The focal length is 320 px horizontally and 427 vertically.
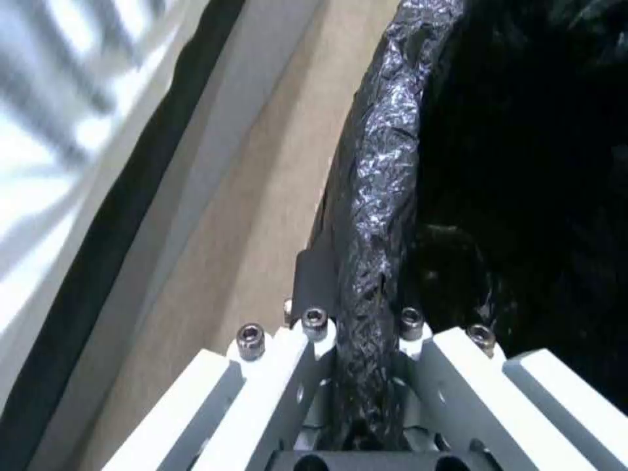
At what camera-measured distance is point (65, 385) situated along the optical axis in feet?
1.00

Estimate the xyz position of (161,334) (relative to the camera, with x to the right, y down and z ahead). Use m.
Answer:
(-0.256, 0.118, 0.525)

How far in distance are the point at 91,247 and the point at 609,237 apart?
1.352ft

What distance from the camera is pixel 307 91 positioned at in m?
0.70

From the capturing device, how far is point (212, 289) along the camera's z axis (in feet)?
1.79

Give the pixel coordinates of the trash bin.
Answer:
[385, 164]

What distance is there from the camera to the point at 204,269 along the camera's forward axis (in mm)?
563

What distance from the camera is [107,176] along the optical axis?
0.28m

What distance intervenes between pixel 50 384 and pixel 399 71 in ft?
1.17

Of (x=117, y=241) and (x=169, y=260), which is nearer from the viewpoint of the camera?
(x=117, y=241)

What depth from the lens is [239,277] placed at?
0.55m

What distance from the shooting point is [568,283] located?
211mm

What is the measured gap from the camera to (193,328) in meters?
0.52

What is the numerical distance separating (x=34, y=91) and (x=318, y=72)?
597mm

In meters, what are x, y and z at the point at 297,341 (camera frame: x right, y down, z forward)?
(-0.005, 0.021, 0.089)

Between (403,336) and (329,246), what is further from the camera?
(329,246)

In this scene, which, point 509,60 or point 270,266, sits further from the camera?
point 270,266

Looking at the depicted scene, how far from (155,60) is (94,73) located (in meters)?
0.07
